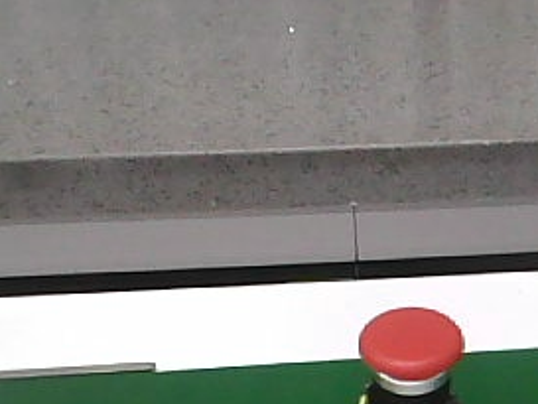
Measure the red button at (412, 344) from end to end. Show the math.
Real span ≈ 3.6 cm
Endpoints: (359, 344), (462, 344)
Span in pixels = 462 − 359 = 103 px
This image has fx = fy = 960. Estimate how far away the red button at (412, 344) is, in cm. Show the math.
Distance = focal length × real span ÷ span in pixels = 960 × 3.6 ÷ 103 = 33.6 cm
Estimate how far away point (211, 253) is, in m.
0.612
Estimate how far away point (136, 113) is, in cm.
60.0
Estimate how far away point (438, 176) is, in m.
0.576
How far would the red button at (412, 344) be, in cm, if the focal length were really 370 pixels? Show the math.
Distance = focal length × real span ÷ span in pixels = 370 × 3.6 ÷ 103 = 12.9 cm
